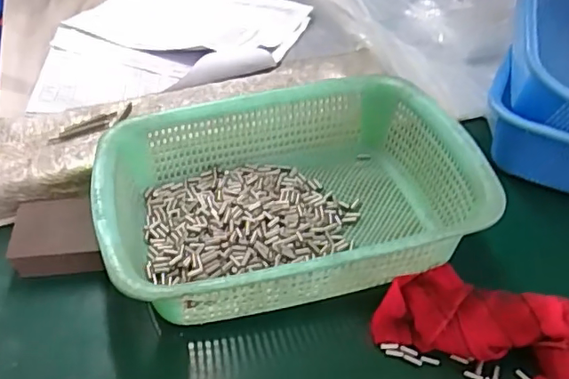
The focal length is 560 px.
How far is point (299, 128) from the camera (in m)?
0.436
